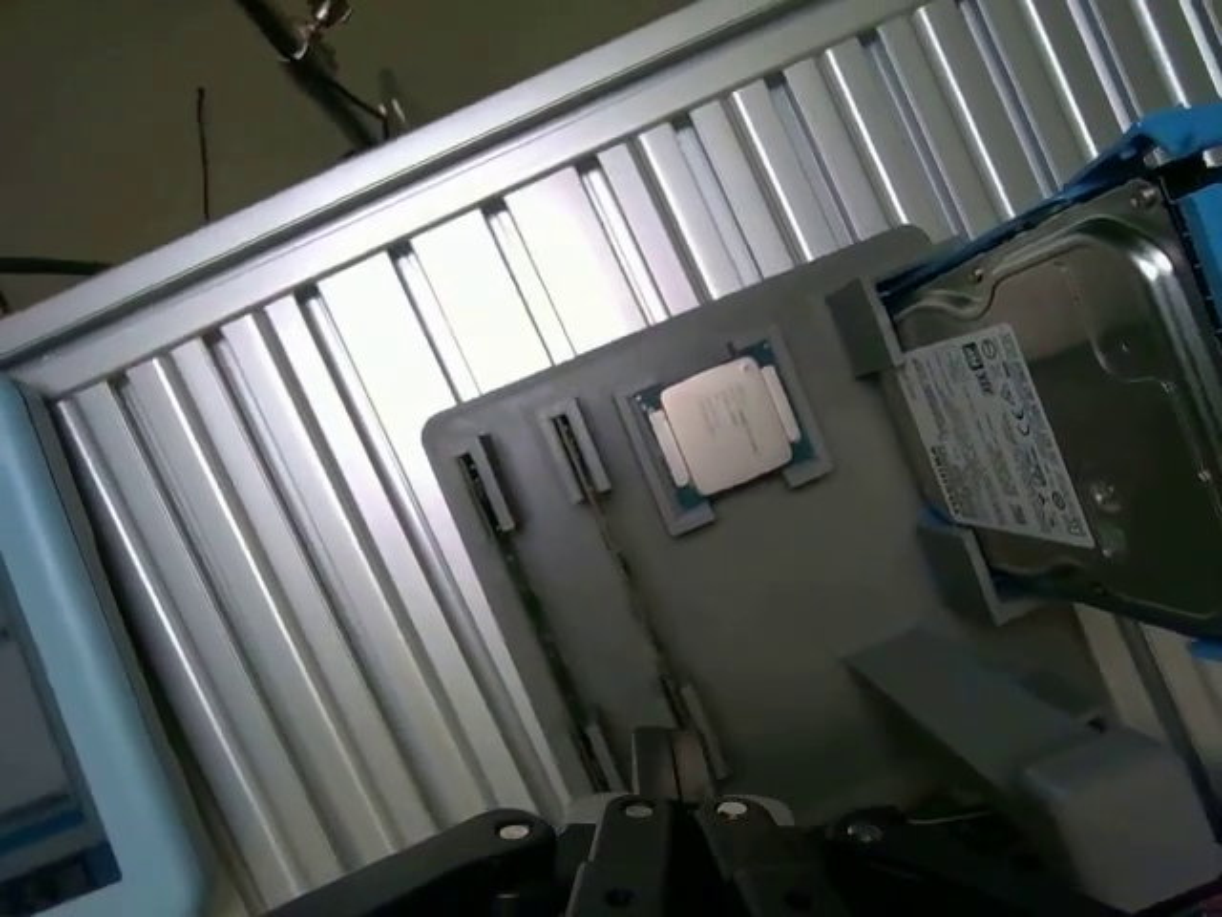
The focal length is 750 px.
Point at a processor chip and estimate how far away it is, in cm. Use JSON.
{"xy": [726, 426], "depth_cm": 27.1}
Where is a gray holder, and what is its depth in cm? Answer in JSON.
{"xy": [802, 612], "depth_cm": 28.6}
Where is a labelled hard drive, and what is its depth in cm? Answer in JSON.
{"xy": [1070, 430], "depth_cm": 18.0}
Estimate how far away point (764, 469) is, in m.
0.272
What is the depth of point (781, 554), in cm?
28.6
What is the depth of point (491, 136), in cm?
28.8
